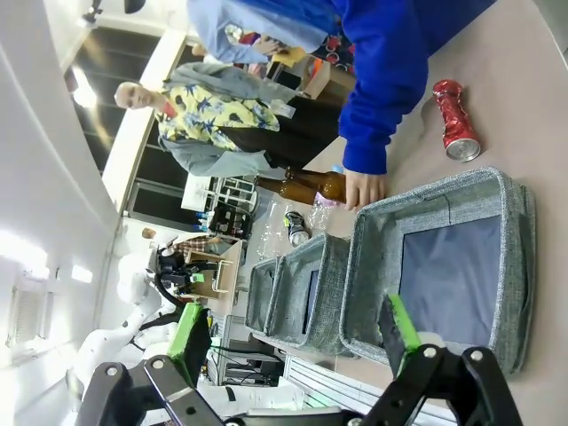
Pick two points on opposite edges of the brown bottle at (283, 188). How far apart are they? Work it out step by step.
Physical span ≈ 16.3 cm
Edge pixels: (256, 181), (314, 196)
Span in the image = √((314 − 256)² + (196 − 181)²) = 60 px
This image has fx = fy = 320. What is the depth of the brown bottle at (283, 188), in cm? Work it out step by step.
Distance from the camera = focal length × physical span ÷ span in the image = 320 × 16.3 ÷ 60 = 86.9 cm
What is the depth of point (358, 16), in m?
0.423
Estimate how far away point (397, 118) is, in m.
0.505
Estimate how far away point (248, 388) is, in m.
1.002
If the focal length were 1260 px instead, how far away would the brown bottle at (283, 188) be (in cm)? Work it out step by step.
Distance from the camera = focal length × physical span ÷ span in the image = 1260 × 16.3 ÷ 60 = 342.3 cm
